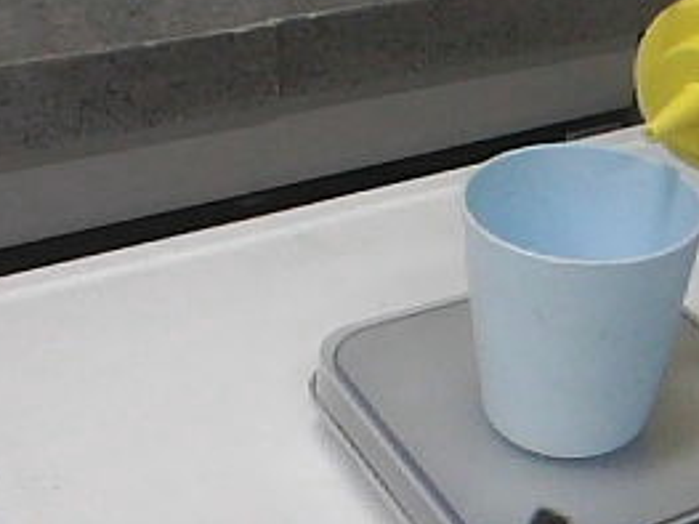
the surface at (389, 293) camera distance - 582 mm.
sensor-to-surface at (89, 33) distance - 586 mm.
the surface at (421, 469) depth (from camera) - 420 mm.
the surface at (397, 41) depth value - 630 mm.
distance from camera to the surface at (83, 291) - 588 mm.
